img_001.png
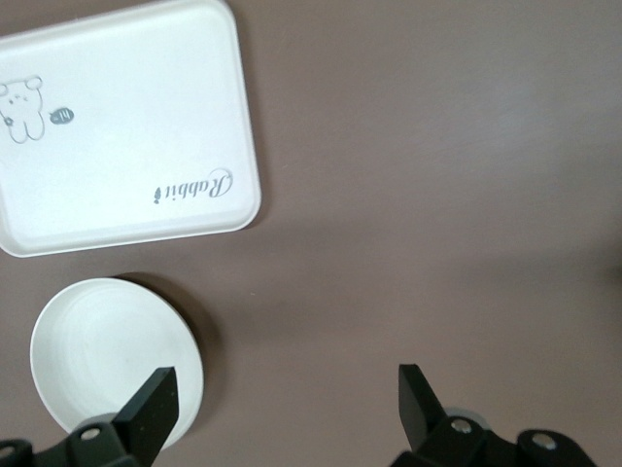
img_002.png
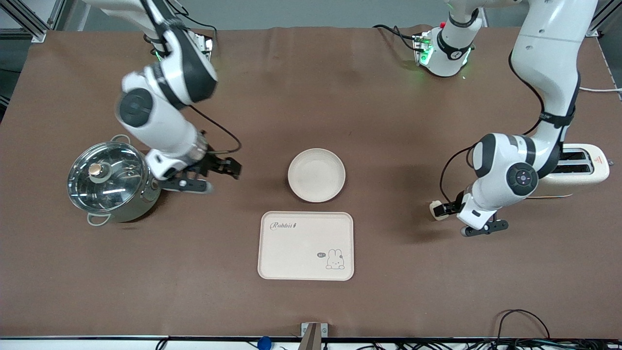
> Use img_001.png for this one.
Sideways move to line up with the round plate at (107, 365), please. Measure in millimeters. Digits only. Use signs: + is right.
-221
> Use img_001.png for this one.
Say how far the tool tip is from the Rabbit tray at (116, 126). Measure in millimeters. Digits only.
331
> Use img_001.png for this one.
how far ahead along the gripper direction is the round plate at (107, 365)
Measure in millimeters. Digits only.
250
